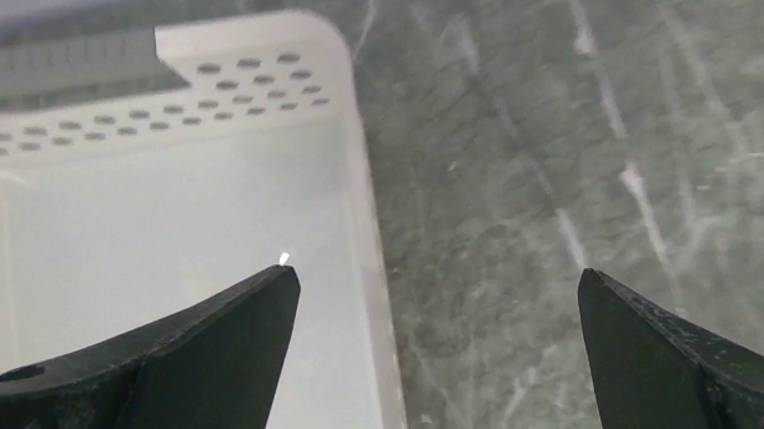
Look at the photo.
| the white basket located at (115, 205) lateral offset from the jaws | Left: 163 mm. |
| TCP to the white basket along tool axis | 88 mm. |
